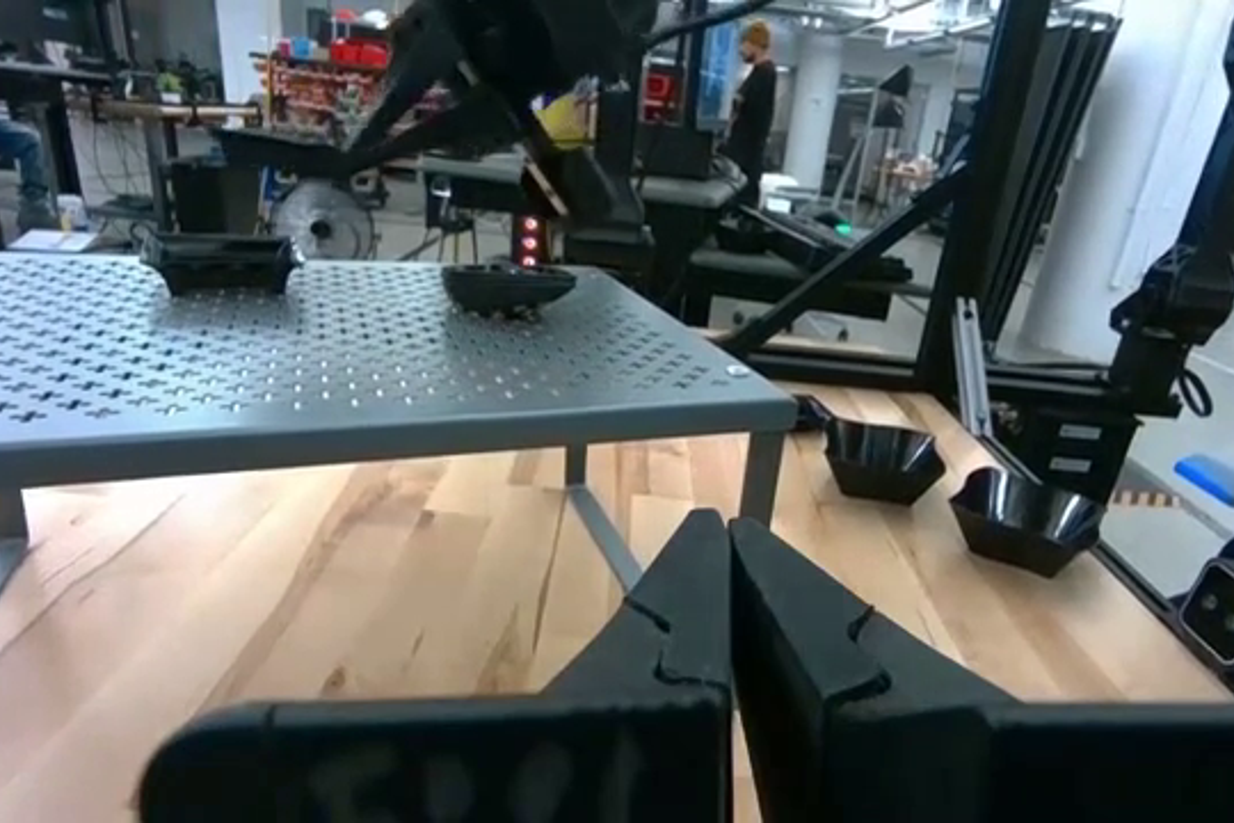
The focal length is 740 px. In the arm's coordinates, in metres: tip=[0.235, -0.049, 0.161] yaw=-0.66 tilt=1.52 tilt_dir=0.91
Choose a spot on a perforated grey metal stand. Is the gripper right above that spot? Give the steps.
Perforated grey metal stand: pixel (103, 380)
Where the gripper would land: below the image
Gap right in the image ≈ -0.180 m
Gap up in the image ≈ 0.114 m
Image right, in the arm's axes = (cos(yaw), sin(yaw)) = (cos(-0.66), sin(-0.66)) = (0.790, -0.613)
Image up, in the arm's axes = (-sin(yaw), cos(yaw)) = (0.613, 0.790)
Move = gap right · image right + gap up · image up = -0.180 · (0.790, -0.613) + 0.114 · (0.613, 0.790) = (-0.072, 0.200) m
New position = tip + move = (0.235, -0.049) + (-0.072, 0.200) = (0.163, 0.151) m
Distance to move = √((-0.072)² + 0.200²) = 0.213 m
Lined up (within 0.02 m)? 0.213 ≥ 0.02, so no
